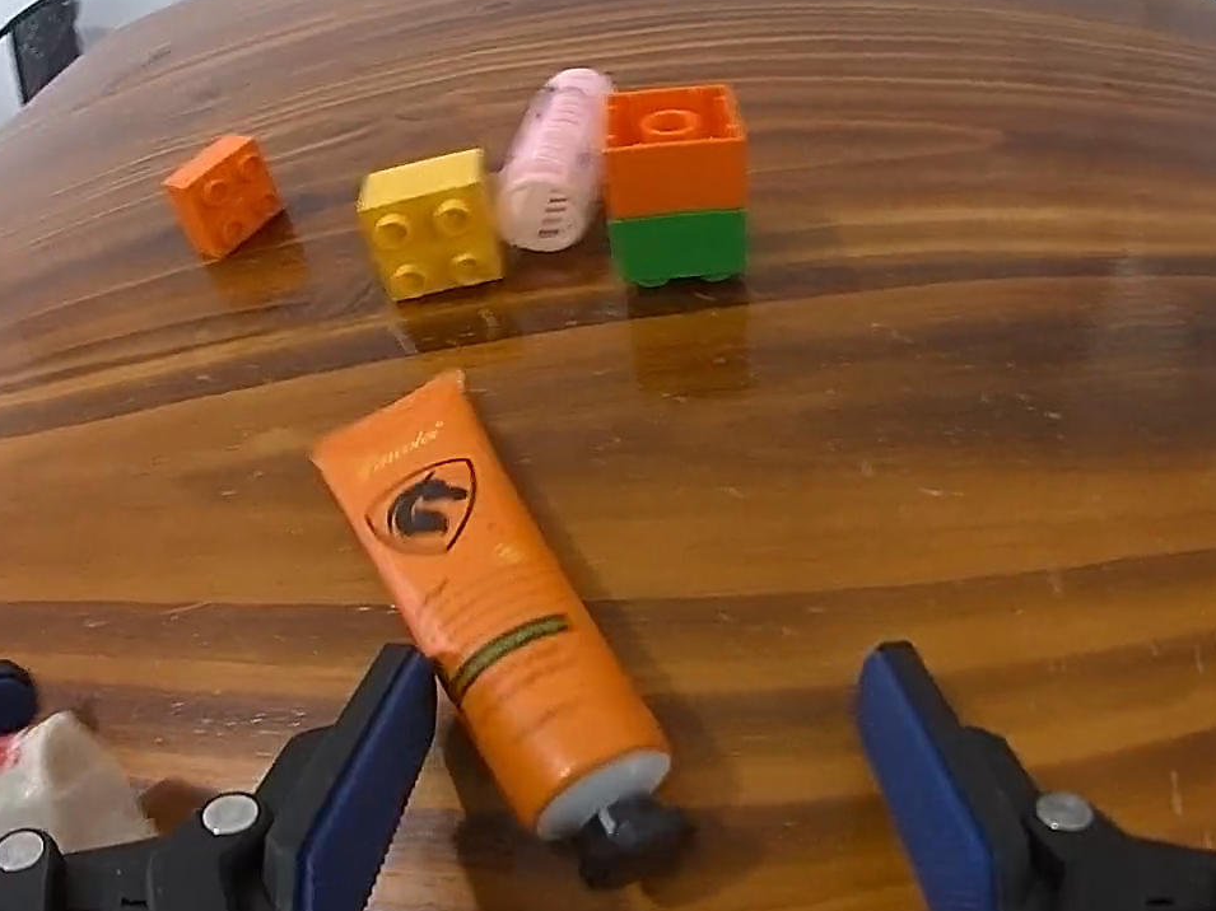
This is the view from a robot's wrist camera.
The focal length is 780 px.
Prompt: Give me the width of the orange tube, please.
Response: 2.6 centimeters

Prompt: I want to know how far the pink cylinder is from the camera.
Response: 18.8 centimeters

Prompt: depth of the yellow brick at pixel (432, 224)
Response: 18.5 centimeters

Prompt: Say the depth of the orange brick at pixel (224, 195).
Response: 22.2 centimeters

